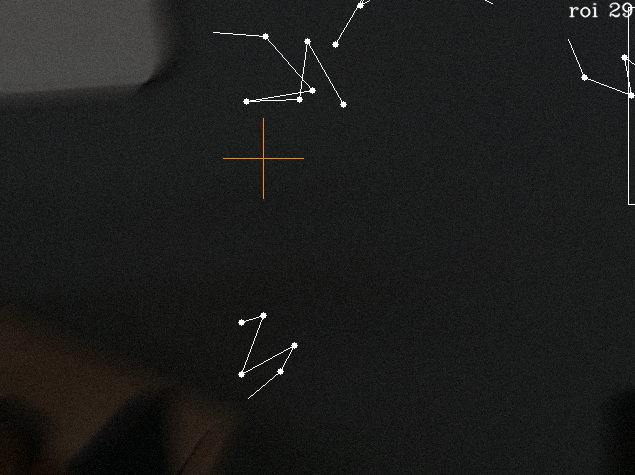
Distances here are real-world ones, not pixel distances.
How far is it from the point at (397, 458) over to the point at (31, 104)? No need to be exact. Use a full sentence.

The real-world distance between the point at (397, 458) and the point at (31, 104) is approximately 396 millimeters.

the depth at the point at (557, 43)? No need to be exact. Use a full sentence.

From where the picture was taken, the point at (557, 43) is about 476 millimeters away.

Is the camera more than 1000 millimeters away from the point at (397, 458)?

No.

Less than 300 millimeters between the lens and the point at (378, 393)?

No.

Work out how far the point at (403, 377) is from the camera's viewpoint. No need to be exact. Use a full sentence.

The camera is separated from the point at (403, 377) by 596 millimeters.

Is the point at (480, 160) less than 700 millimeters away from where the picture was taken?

Yes.

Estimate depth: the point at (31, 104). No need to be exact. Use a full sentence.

Looking through the camera, the point at (31, 104) is about 578 millimeters away.

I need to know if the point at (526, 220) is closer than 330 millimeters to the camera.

No.

